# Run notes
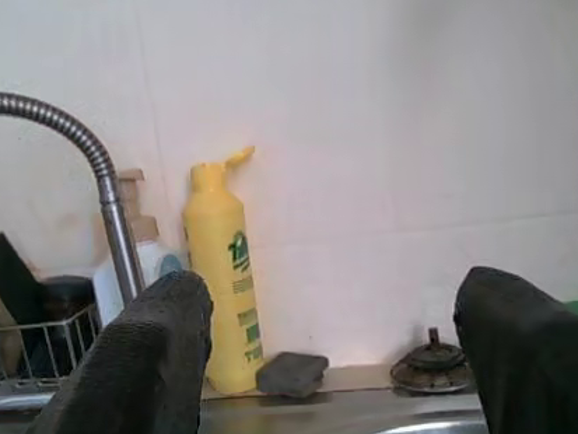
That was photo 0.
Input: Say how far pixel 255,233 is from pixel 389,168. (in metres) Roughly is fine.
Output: 0.13
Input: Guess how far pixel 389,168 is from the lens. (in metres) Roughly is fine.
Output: 0.48
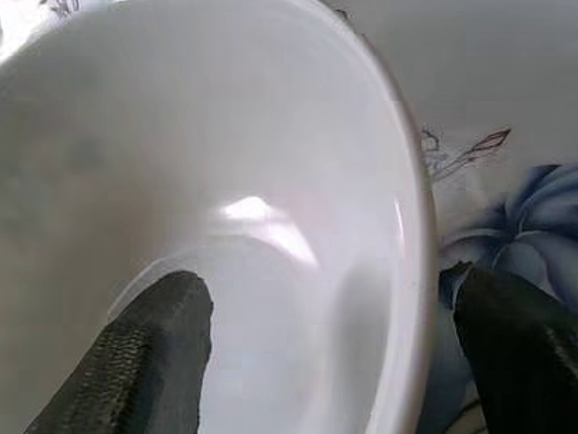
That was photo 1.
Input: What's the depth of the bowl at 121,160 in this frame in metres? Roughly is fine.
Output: 0.15
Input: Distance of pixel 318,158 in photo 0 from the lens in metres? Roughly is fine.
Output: 0.48
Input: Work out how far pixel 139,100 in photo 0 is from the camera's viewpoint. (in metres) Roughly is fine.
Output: 0.50
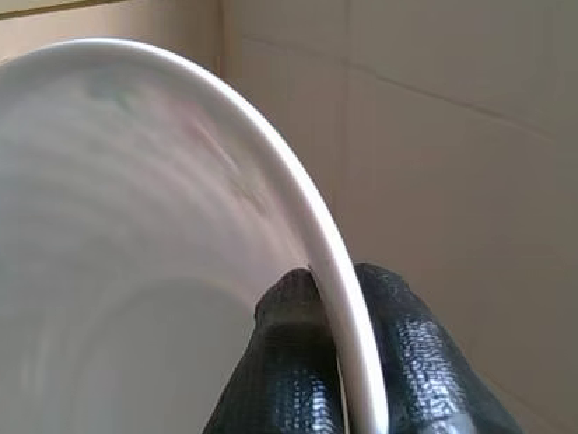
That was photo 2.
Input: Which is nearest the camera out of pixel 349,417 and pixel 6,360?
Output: pixel 349,417
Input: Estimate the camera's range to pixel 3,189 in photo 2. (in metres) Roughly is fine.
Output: 0.14
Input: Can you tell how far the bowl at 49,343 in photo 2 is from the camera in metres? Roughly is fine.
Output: 0.15
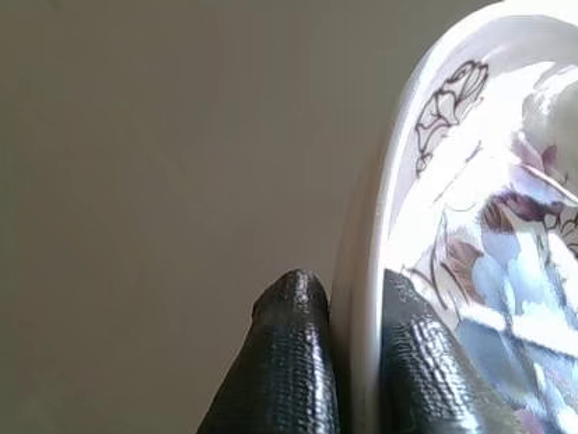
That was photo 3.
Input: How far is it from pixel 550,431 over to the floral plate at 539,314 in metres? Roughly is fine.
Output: 0.03
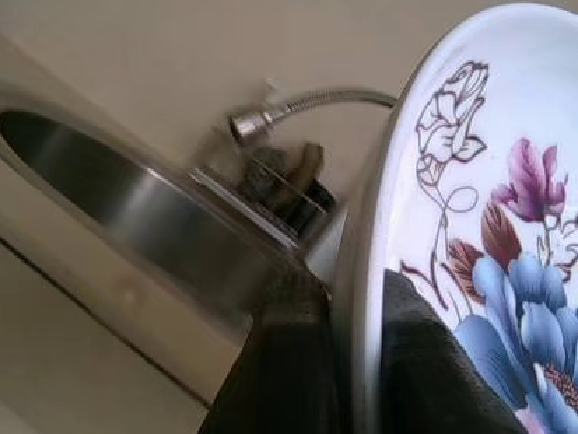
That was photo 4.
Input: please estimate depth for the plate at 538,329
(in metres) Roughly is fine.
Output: 0.15
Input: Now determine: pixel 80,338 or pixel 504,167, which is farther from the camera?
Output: pixel 80,338
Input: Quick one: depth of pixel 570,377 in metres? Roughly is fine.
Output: 0.15
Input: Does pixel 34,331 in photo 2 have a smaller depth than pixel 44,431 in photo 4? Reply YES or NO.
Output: YES.
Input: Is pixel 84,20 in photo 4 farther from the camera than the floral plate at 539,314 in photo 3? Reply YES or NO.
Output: YES.
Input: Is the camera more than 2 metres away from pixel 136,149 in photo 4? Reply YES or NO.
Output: NO.
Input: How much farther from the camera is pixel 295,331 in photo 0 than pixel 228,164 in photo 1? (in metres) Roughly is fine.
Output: 0.35
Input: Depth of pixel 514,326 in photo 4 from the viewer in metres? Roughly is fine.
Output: 0.14
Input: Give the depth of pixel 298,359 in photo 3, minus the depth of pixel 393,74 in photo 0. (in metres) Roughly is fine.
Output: -0.40
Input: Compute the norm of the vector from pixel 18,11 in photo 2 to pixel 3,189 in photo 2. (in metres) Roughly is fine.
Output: 0.52
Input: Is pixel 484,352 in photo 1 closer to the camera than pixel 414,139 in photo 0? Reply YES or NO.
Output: YES.
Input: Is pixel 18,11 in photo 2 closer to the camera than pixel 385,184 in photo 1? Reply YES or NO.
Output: NO.
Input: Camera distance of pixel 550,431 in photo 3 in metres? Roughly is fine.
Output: 0.14
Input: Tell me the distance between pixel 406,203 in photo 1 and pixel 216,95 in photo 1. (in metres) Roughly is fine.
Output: 0.07
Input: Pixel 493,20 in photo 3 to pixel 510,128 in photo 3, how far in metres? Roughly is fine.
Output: 0.04
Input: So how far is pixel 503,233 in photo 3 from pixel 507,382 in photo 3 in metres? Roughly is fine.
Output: 0.04
